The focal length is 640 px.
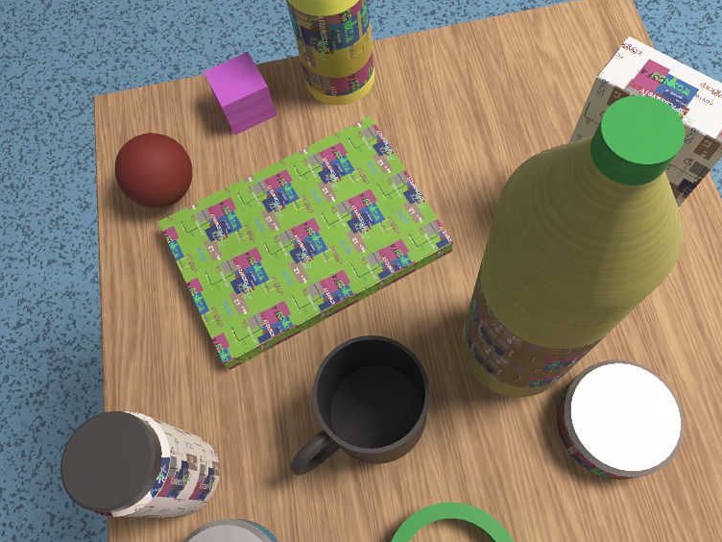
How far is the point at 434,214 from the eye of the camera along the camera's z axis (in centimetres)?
55.1

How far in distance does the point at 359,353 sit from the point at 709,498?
0.280 metres

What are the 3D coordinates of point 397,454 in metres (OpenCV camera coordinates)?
(0.026, 0.132, 0.462)

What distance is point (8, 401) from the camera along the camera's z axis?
1521mm

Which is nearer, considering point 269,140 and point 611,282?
point 611,282

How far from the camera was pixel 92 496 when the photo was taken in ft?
1.227

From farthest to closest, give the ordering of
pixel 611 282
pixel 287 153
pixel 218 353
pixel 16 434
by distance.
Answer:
pixel 16 434 → pixel 287 153 → pixel 218 353 → pixel 611 282

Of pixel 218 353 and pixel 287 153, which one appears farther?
pixel 287 153

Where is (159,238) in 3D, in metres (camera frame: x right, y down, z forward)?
(-0.184, -0.029, 0.586)

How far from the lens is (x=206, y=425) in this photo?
1.709 ft

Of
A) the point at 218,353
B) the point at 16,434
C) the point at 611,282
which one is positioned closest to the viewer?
the point at 611,282

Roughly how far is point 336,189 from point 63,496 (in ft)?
4.012

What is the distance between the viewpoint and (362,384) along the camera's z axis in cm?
52.0

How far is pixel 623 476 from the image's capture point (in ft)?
1.494

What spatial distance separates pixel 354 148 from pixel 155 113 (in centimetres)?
21.2

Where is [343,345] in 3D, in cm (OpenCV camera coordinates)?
(-1.2, 5.2, 44.9)

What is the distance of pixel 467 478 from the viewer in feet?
1.614

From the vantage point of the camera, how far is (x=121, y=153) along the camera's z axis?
21.67 inches

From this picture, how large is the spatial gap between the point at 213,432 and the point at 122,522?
95 millimetres

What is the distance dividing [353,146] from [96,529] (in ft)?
3.966

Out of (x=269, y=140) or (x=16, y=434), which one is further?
(x=16, y=434)

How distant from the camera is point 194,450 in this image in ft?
1.482

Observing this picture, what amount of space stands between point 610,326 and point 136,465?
0.922 feet
